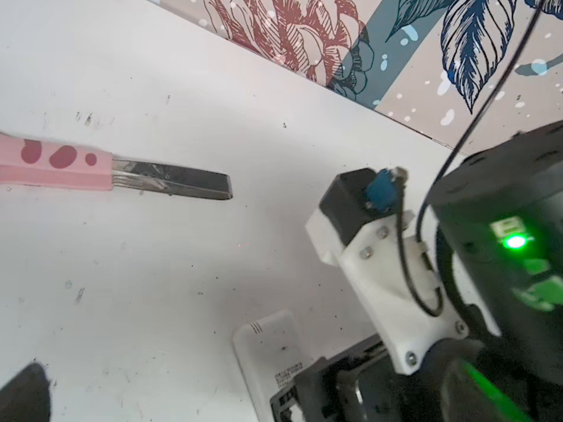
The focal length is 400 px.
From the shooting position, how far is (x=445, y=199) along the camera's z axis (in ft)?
0.468

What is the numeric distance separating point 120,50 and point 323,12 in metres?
0.279

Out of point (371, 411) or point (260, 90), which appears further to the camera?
point (260, 90)

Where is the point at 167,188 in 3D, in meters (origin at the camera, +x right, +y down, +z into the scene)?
(-0.102, -0.020, 0.347)

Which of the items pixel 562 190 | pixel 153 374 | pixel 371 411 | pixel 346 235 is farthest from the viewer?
pixel 153 374

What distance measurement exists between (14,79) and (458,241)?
370 millimetres

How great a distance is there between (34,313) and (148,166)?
13.8 centimetres

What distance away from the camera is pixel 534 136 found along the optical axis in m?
0.151

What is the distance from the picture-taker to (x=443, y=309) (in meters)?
0.212

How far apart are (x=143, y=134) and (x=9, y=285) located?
0.168 m

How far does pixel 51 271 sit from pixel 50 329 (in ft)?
0.122

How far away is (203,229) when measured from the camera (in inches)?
13.88

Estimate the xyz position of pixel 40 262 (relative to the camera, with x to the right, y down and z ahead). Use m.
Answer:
(-0.170, 0.033, 0.272)

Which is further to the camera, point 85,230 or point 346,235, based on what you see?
point 85,230

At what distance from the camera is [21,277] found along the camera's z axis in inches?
10.30

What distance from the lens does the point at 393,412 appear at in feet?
0.641

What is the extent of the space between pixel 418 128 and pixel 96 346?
56.9 centimetres

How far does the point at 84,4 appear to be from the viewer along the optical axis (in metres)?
0.413

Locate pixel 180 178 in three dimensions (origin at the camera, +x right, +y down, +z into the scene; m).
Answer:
(-0.093, -0.029, 0.354)

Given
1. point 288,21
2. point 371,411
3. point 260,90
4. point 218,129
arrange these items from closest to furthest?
point 371,411 → point 218,129 → point 260,90 → point 288,21

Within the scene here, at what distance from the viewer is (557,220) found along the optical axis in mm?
118

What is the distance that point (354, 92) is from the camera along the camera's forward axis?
62.0 cm
